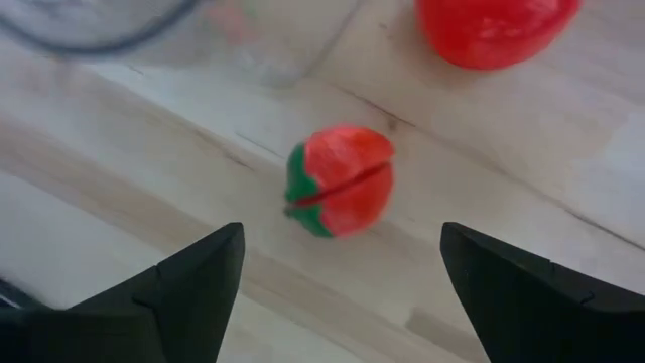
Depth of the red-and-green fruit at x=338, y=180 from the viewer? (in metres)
0.116 m
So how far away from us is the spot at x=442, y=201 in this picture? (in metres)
0.150 m
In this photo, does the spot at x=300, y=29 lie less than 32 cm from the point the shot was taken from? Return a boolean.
true
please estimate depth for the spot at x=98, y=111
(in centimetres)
17.4 cm
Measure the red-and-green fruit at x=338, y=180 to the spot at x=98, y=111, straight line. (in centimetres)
14.3 cm
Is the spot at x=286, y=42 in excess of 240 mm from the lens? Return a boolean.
false
